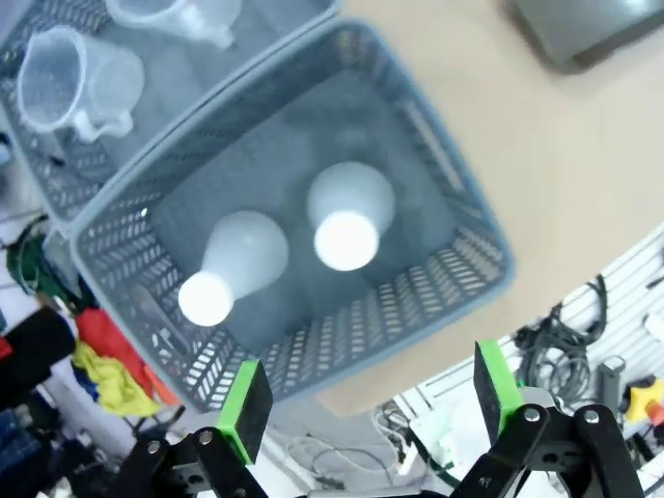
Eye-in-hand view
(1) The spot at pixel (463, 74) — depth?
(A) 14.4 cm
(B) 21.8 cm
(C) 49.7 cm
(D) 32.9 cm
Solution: D
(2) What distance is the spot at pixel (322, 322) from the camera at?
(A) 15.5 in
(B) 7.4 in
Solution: A
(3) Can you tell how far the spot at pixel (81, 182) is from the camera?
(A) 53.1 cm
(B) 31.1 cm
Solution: B
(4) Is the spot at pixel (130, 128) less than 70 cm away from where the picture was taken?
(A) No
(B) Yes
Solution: B
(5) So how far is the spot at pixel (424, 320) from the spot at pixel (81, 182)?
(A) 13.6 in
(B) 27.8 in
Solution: A
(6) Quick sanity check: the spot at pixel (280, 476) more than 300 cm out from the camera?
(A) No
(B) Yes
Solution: A
